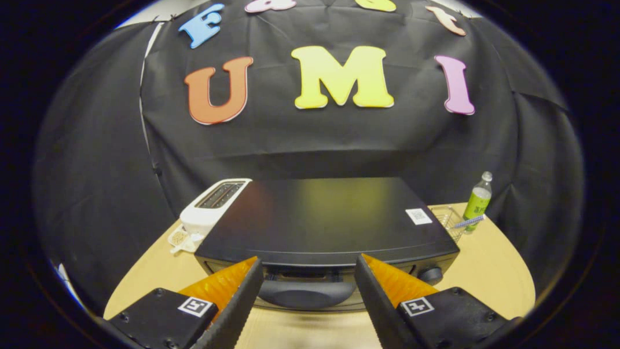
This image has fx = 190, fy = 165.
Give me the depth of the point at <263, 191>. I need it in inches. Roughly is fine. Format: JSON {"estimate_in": 13}
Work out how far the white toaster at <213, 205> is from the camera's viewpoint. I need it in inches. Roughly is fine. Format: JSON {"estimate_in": 14}
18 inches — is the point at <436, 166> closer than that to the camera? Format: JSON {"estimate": false}
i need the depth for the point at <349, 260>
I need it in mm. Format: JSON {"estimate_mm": 167}
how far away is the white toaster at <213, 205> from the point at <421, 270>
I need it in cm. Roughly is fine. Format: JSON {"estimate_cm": 40}
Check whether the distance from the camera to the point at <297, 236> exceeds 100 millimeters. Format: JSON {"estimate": true}
